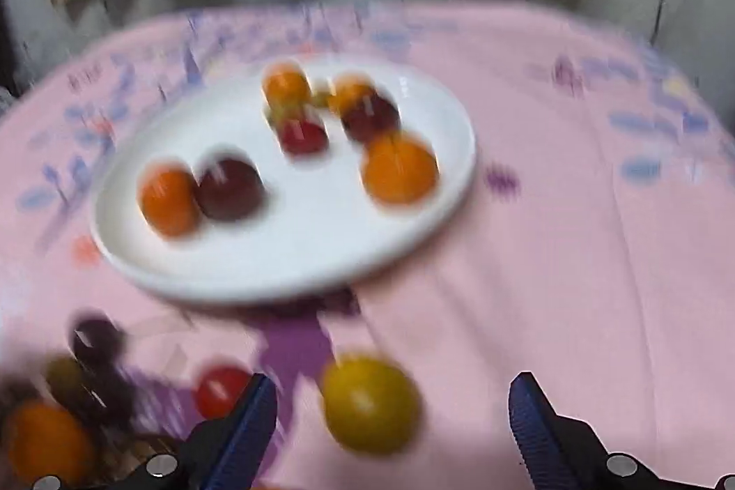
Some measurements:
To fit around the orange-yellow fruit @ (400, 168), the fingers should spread 4.3cm.
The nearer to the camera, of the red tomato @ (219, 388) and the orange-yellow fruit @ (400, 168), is the red tomato.
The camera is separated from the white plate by 24.0cm.
